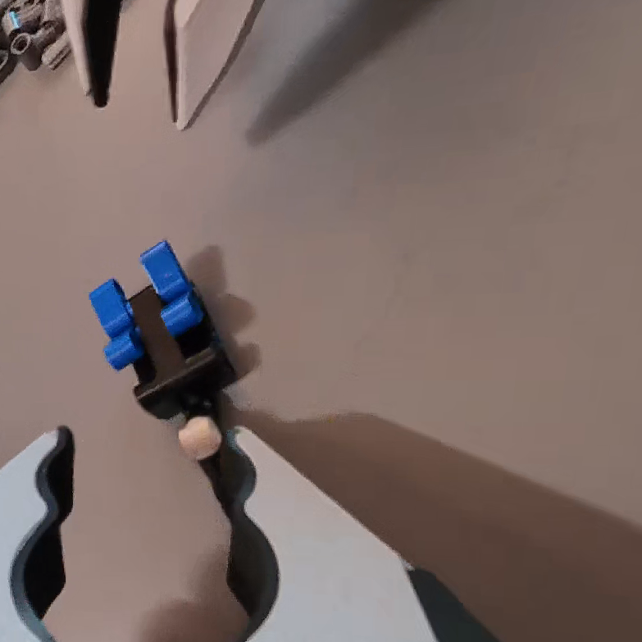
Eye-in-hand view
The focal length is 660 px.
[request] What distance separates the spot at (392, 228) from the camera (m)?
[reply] 0.186
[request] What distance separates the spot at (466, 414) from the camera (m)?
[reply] 0.163
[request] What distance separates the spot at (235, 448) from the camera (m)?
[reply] 0.122
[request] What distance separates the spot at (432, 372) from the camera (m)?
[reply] 0.168
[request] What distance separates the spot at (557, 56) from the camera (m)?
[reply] 0.194
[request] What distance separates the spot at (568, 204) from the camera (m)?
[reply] 0.178
